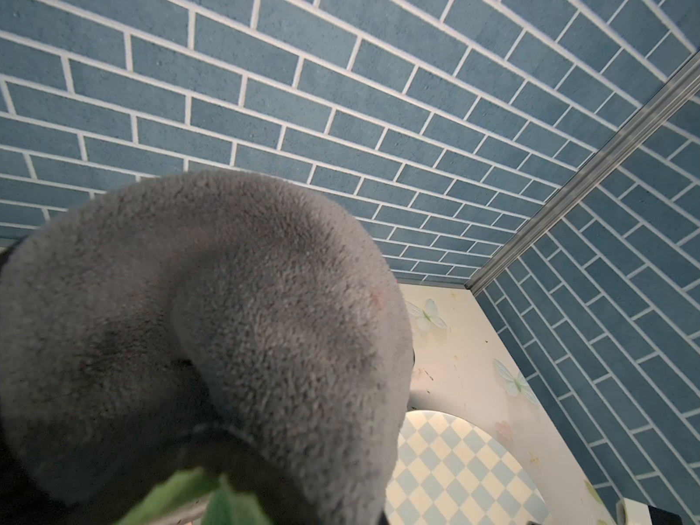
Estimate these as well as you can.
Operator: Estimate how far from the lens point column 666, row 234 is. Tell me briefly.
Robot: 562 millimeters, roughly.
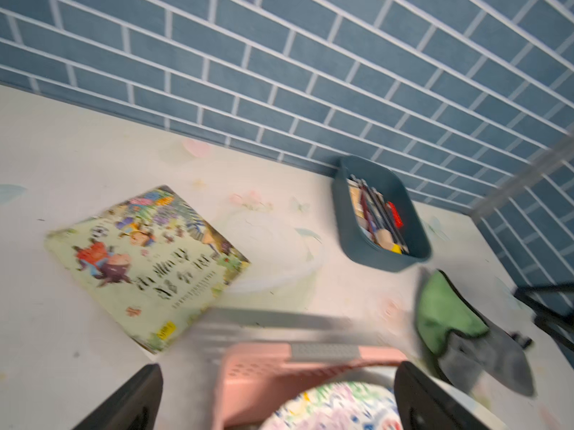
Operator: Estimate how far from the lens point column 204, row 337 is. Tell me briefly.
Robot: 270 millimeters, roughly.
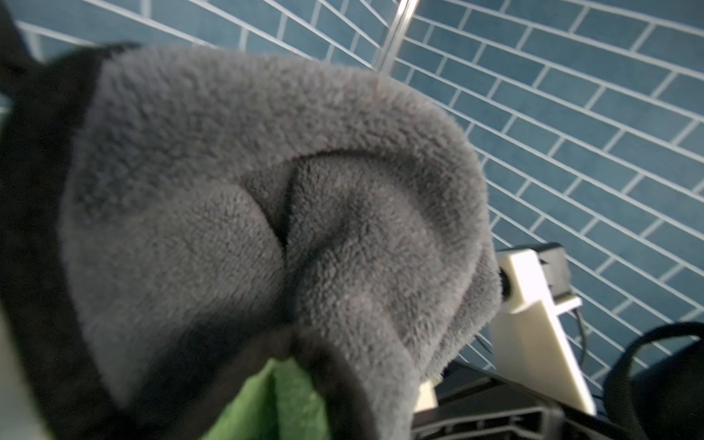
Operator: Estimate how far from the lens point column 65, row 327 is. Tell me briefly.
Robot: 49 millimeters, roughly.
